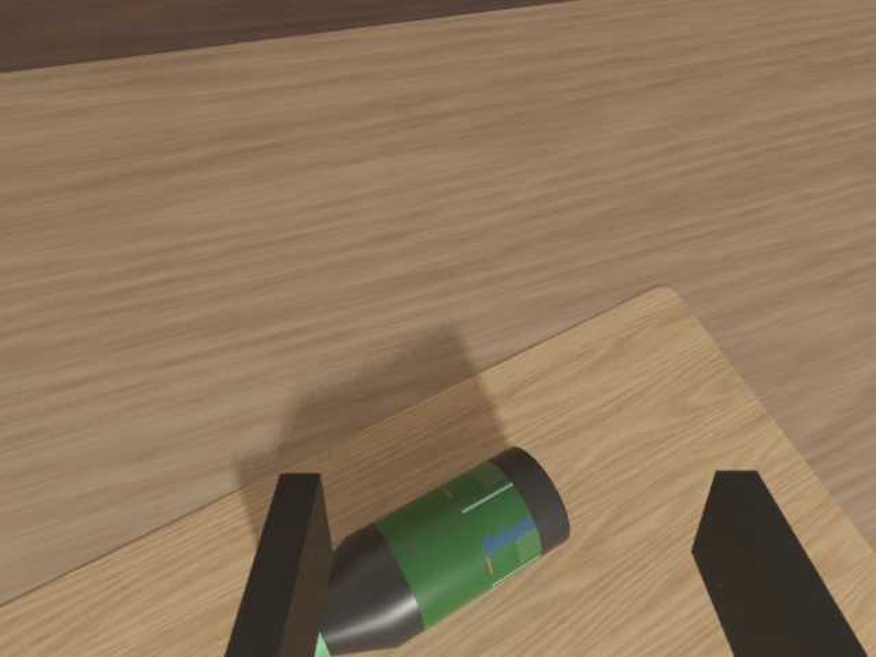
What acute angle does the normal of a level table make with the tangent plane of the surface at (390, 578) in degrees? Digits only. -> 90
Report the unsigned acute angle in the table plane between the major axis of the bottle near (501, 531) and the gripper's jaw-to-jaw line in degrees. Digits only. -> 29
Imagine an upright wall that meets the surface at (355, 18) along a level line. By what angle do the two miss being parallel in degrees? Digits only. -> 0
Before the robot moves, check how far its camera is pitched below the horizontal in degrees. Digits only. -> 62
